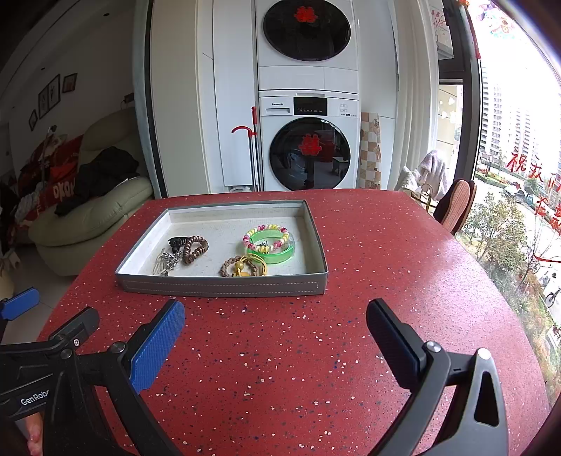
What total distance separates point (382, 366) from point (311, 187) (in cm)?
125.9

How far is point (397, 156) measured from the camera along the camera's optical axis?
1.06 metres

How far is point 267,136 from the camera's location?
116.3 cm

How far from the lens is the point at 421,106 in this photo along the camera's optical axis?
0.76 meters

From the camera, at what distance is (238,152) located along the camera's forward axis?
126.0 centimetres

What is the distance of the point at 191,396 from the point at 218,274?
0.17 metres

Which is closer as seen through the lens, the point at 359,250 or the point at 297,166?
the point at 359,250

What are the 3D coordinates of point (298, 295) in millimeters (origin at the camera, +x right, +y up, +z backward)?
(29, -68, -257)

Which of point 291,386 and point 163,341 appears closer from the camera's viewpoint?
point 163,341

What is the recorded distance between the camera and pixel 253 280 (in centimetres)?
24.2

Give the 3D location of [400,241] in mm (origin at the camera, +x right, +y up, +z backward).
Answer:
(229, -3, -345)

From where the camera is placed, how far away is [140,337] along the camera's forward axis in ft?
0.23

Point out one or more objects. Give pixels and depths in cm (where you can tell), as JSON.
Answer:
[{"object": "green bangle", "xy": [277, 251]}, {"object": "brown spiral hair tie", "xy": [195, 250]}, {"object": "beaded bracelet", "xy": [267, 233]}, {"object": "black hair clip", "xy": [177, 242], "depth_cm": 33.5}, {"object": "chair", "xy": [456, 207], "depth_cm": 60.1}, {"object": "grey tray", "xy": [221, 286], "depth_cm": 24.6}]

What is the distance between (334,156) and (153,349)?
133.7 cm

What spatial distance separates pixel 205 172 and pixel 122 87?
5.273 ft

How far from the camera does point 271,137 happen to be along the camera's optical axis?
116.7 centimetres

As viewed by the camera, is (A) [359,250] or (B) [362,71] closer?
(A) [359,250]

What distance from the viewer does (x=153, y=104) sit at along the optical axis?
0.81 m
